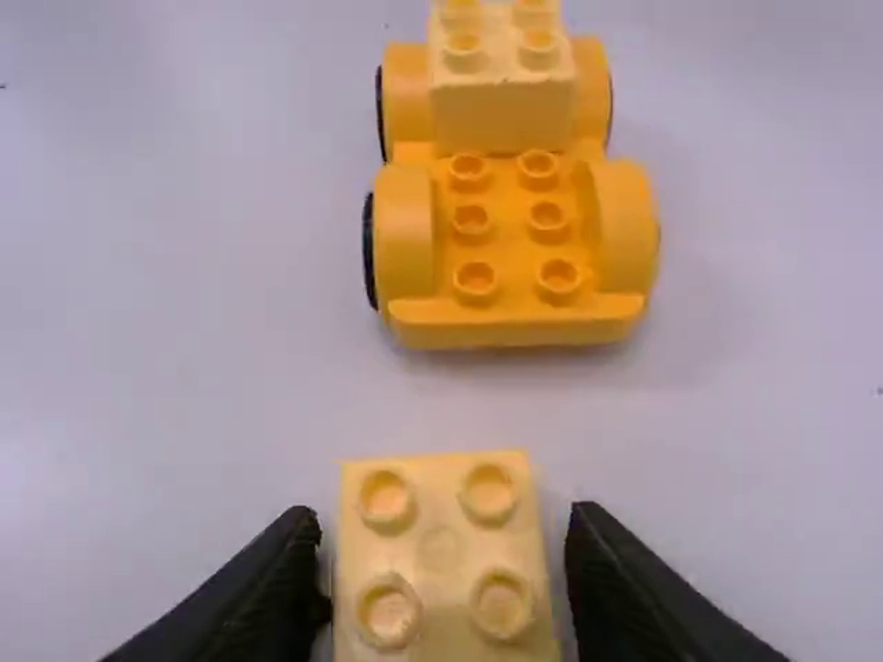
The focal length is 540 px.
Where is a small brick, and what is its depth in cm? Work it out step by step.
Position in the image: (442, 566)
Edges: (335, 555), (545, 555)
Size in pixels = 545 - 335 = 210 px
True size ≈ 3.2 cm
Depth = focal length × true size / size in pixels = 540 × 3.2 / 210 = 8.2 cm
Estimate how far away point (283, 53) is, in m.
0.19
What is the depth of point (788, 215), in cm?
14.3
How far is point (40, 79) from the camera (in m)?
0.19
